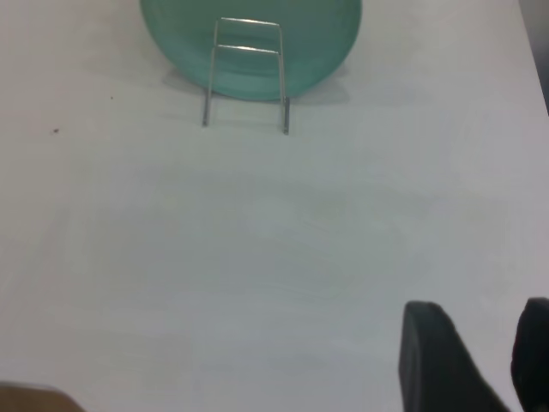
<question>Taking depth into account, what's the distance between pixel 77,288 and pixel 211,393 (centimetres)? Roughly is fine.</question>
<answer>Roughly 15 centimeters in a straight line.</answer>
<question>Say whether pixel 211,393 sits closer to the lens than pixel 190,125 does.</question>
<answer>Yes.</answer>
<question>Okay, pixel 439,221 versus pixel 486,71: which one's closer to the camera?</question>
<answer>Pixel 439,221.</answer>
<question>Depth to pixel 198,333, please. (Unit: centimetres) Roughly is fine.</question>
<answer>Depth: 43 centimeters.</answer>
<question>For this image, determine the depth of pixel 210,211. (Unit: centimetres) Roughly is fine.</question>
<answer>Maybe 49 centimeters.</answer>
